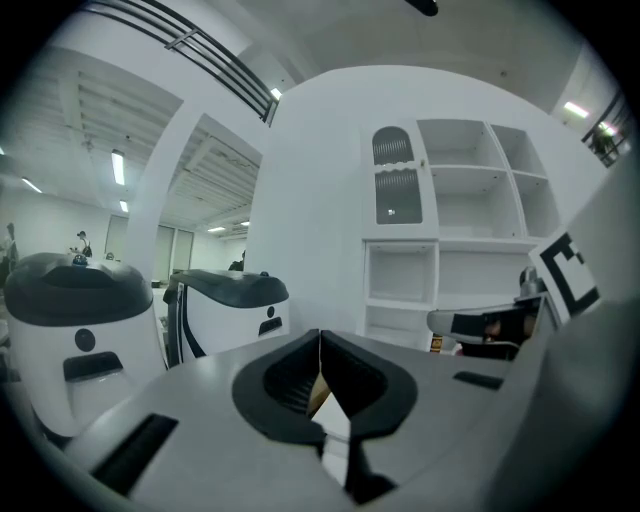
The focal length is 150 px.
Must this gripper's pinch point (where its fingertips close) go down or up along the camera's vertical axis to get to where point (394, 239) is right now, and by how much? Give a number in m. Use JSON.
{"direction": "up", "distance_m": 0.118}

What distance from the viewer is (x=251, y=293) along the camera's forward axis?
0.602 meters

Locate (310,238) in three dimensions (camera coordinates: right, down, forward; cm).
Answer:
(-6.6, -12.2, 107.4)

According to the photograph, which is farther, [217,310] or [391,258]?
[391,258]

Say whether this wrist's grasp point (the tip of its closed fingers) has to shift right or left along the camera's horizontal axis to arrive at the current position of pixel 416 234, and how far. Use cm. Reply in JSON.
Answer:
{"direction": "right", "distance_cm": 36.7}

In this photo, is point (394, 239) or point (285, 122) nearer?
point (394, 239)

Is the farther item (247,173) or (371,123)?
(247,173)

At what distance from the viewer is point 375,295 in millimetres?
807

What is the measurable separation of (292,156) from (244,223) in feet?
11.733

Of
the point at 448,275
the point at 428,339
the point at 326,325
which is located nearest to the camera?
the point at 428,339

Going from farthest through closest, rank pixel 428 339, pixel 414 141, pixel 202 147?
1. pixel 202 147
2. pixel 414 141
3. pixel 428 339

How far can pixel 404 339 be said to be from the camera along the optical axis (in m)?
0.692

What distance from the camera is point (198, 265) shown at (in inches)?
197.93

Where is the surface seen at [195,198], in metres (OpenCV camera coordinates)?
(-3.007, -1.385, 2.924)

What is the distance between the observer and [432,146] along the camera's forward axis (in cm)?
68.0

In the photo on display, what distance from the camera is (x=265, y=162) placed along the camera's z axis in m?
1.503

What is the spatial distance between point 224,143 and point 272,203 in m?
0.961

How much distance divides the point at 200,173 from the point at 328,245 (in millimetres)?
2764

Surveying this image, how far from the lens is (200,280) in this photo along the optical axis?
1.841 ft

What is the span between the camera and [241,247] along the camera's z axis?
5268mm

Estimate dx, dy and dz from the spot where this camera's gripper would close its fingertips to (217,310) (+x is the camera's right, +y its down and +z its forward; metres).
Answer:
(-0.402, 0.159, 0.390)

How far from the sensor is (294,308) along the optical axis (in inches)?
42.10

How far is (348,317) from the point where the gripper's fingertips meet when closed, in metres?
0.845

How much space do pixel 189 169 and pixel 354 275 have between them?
2.704m

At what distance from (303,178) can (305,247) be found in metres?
0.594

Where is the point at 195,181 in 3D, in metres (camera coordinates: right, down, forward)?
(-2.402, -1.436, 2.261)

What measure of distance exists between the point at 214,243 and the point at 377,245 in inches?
268.99
